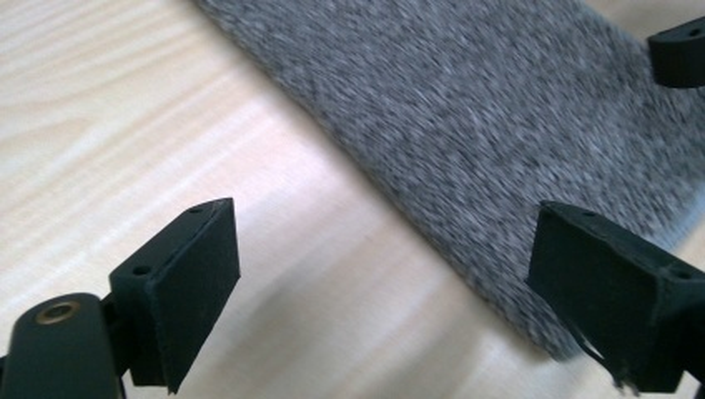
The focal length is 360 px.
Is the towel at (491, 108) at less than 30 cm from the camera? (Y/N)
Y

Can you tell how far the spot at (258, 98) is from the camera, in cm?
14.7 cm

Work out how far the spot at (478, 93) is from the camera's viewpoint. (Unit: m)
0.139 m

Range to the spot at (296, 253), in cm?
12.0 cm

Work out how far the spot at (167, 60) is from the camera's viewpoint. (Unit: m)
0.154 m

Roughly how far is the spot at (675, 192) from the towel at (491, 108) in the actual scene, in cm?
6.9 cm

